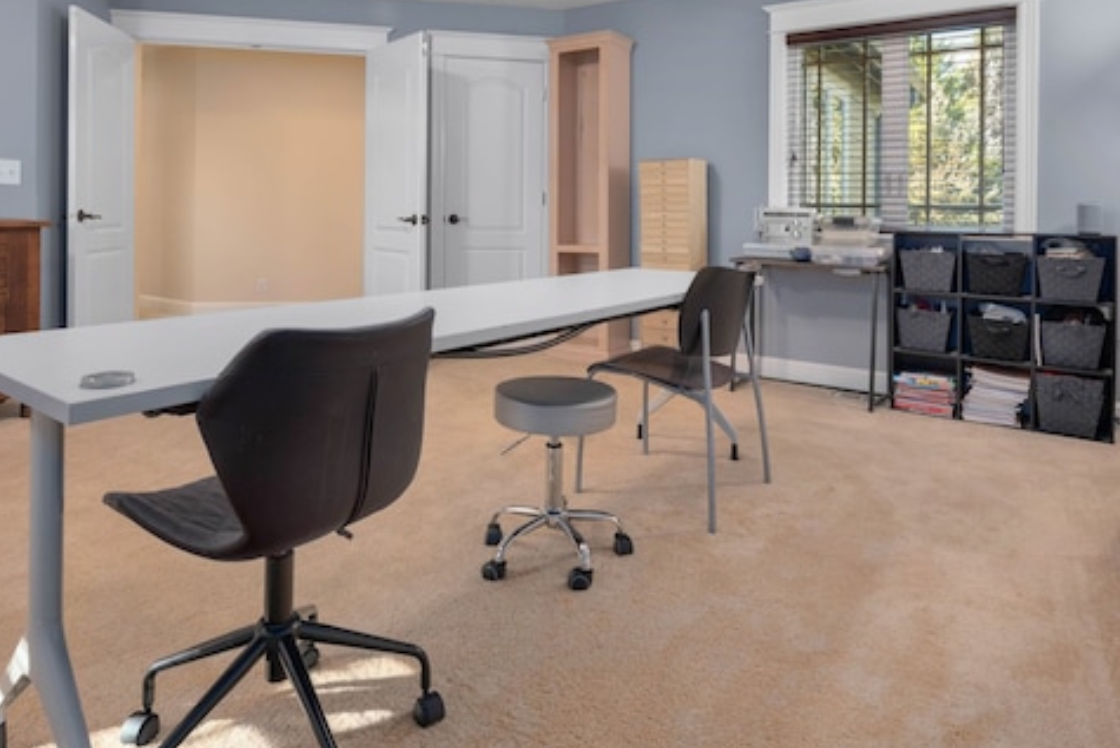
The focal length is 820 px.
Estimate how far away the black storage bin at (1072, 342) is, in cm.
386.1
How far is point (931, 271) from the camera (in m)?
4.270
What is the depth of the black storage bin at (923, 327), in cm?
431.6
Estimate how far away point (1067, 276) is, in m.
3.883
